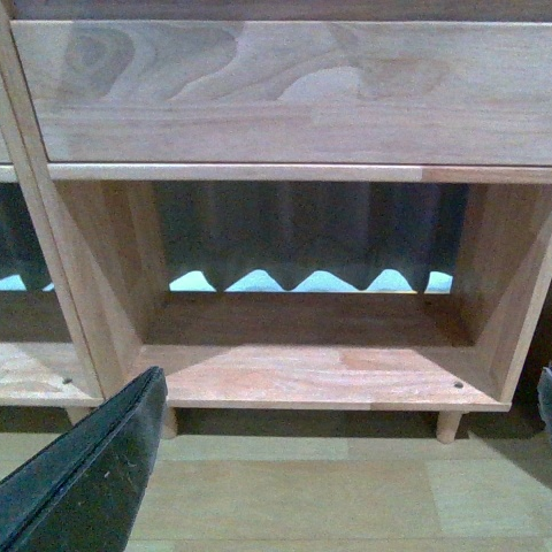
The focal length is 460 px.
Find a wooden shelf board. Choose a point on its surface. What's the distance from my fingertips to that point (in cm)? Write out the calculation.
Where the fingertips would meet: pixel (347, 384), depth ≈ 10.0 cm
Wooden shelf board: pixel (366, 351), depth ≈ 76.2 cm
Ahead = object depth − fingertip depth = 76.2 − 10.0 = 66.2 cm
Right of the fingertips ≈ 8.3 cm
Down from the fingertips ≈ 9.4 cm
Distance = √(ahead² + right² + down²) = √(66.2² + 8.3² + 9.4²) = 67.4 cm
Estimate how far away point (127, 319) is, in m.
0.696
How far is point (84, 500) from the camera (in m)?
0.071
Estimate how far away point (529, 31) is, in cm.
40.1
